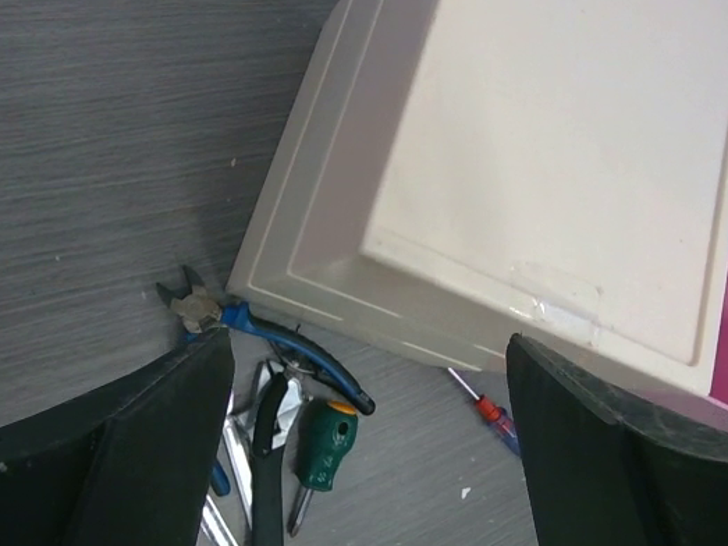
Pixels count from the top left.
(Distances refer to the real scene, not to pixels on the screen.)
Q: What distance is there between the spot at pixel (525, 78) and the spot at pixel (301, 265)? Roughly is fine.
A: approximately 11 cm
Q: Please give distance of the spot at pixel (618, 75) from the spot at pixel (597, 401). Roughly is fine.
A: approximately 18 cm
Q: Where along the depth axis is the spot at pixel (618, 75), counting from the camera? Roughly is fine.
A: approximately 22 cm
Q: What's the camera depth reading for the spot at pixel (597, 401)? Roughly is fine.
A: approximately 9 cm
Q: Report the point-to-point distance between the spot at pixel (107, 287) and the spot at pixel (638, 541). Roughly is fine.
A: approximately 35 cm
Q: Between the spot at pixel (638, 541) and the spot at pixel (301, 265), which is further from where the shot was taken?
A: the spot at pixel (301, 265)
